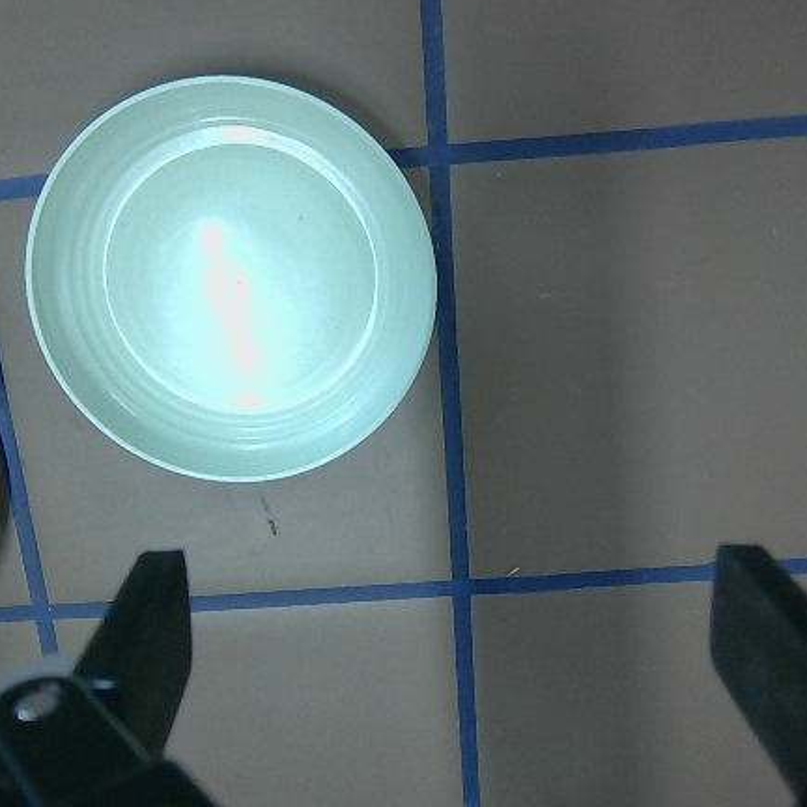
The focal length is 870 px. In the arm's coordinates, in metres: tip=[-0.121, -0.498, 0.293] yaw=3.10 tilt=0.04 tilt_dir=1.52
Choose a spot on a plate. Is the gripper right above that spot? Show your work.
Plate: pixel (232, 254)
Where the gripper would land: (423, 300)
Offset right in the image ≈ -0.093 m
Offset up in the image ≈ 0.022 m
Image right, in the arm's axes = (cos(yaw), sin(yaw)) = (cos(3.10), sin(3.10)) = (-0.999, 0.042)
Image up, in the arm's axes = (-sin(yaw), cos(yaw)) = (-0.042, -0.999)
Move = offset right * image right + offset up * image up = -0.093 * (-0.999, 0.042) + 0.022 * (-0.042, -0.999) = (0.092, -0.026) m
Target = tip + move = (-0.121, -0.498) + (0.092, -0.026) = (-0.029, -0.524) m
Distance to move = sqrt(0.092^2 + (-0.026)^2) = 0.096 m
Lined up (within 0.02 m)? 0.096 >= 0.02, so no
